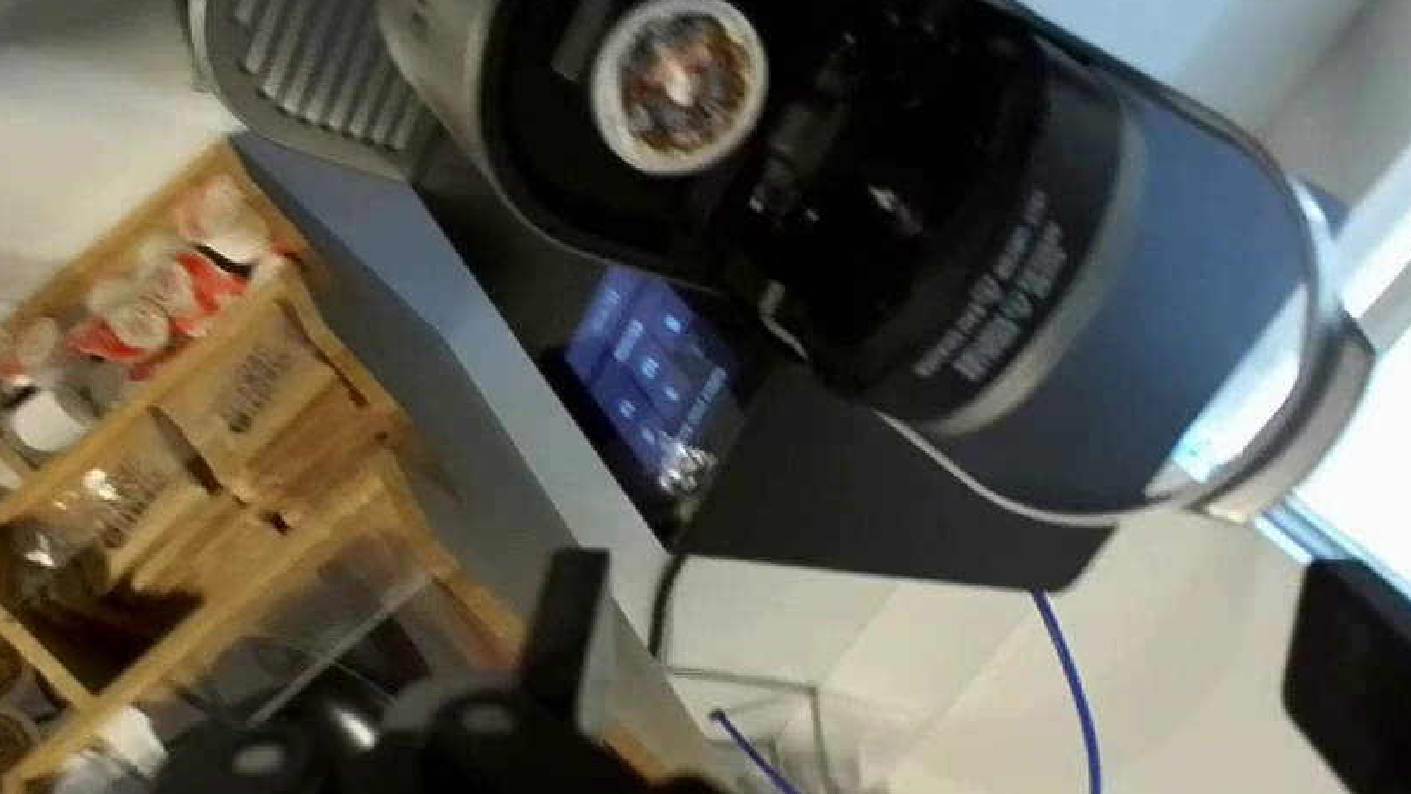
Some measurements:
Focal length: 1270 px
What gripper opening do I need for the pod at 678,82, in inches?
I'd say 2.0 inches.
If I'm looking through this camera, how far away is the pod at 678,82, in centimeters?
About 34.6 centimeters from the camera.
